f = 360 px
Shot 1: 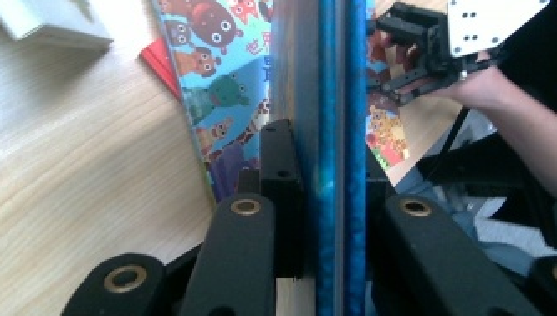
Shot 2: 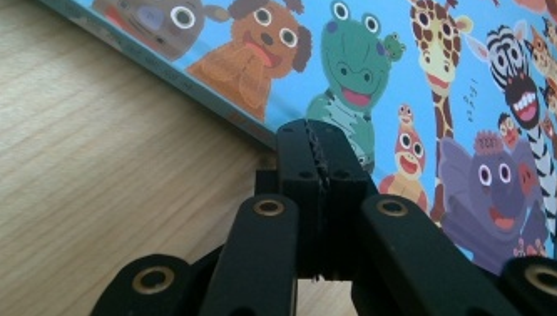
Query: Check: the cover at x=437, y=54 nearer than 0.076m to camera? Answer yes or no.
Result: no
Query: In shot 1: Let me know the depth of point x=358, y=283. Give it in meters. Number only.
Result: 0.070
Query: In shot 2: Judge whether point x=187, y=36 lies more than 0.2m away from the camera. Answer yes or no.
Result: no
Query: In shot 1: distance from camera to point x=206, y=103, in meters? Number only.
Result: 0.327
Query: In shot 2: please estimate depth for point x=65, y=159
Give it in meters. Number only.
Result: 0.088
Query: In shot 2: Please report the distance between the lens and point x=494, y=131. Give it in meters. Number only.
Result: 0.173
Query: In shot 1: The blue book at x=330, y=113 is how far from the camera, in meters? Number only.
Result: 0.069
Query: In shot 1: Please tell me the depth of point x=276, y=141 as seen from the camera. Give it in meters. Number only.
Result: 0.104
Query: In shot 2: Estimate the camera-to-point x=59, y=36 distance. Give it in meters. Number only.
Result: 0.090
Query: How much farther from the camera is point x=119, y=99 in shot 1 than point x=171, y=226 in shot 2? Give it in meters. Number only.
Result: 0.208
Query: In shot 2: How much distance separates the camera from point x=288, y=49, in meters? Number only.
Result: 0.107
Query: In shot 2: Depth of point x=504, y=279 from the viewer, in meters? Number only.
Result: 0.059
